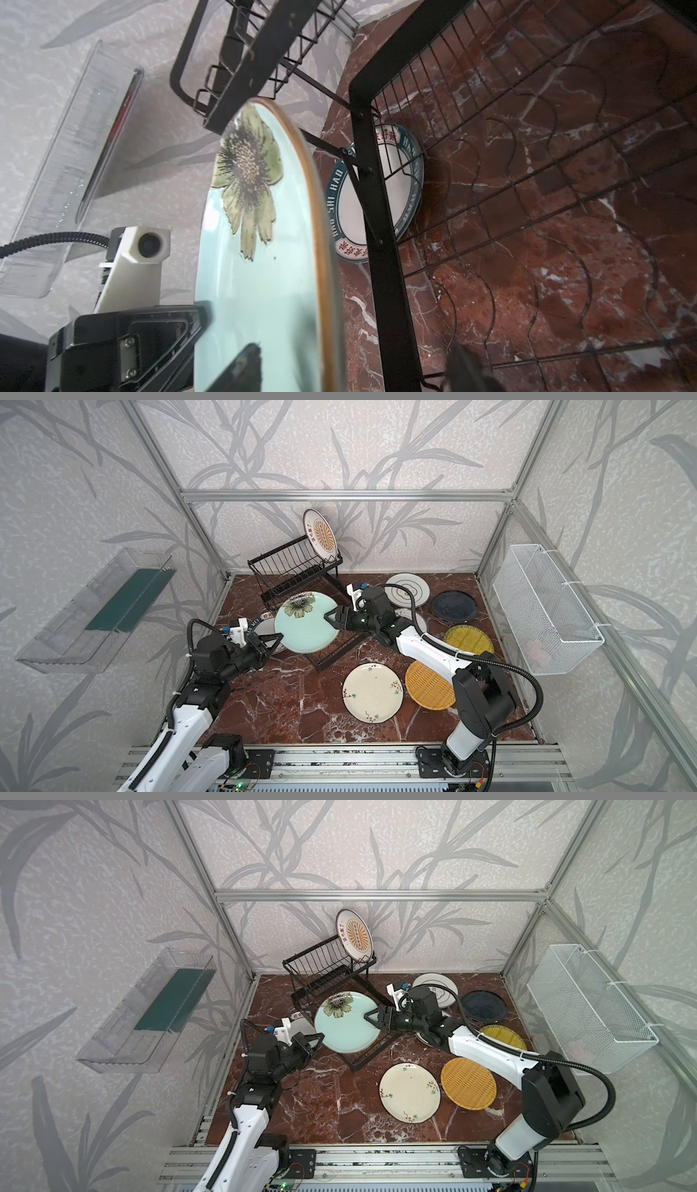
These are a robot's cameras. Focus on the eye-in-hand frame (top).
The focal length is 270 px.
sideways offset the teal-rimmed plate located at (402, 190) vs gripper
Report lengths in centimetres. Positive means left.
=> -6.3
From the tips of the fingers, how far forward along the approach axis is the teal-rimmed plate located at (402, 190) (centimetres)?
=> 26.7
